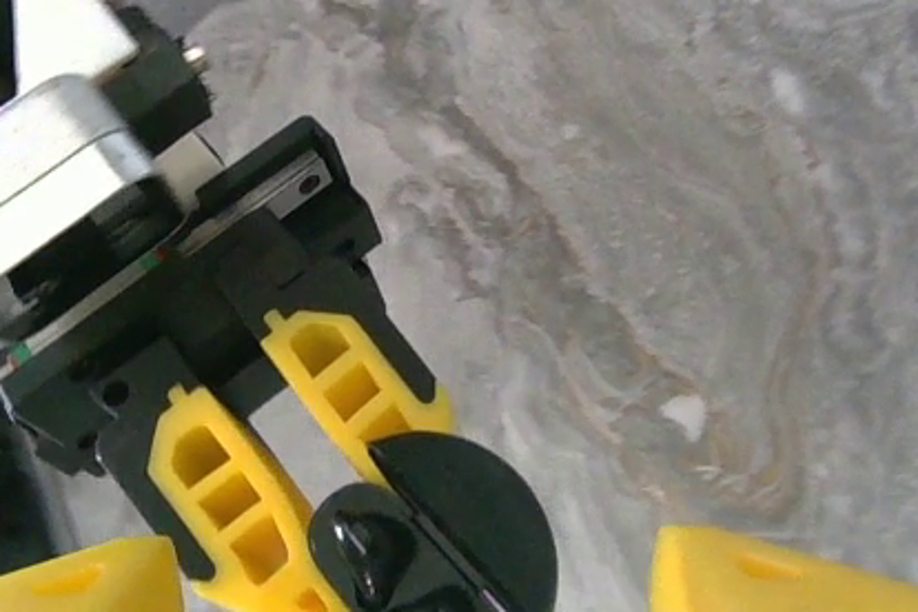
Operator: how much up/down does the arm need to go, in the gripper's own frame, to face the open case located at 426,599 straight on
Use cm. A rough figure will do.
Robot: 5 centimetres down.
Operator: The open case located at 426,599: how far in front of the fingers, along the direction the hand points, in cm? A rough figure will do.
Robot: 5 centimetres.
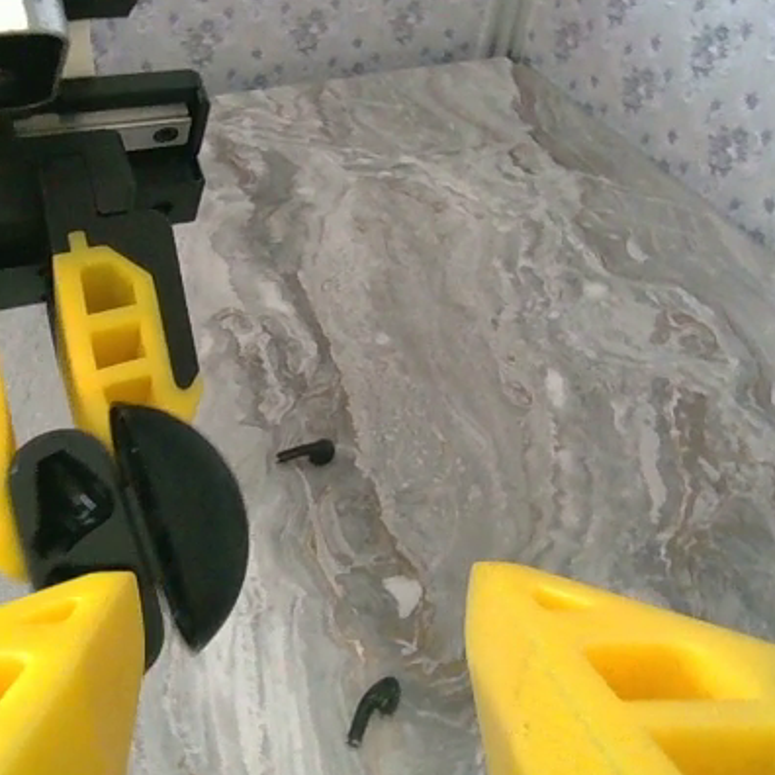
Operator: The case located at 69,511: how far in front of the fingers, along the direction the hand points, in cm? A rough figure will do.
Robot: 5 centimetres.
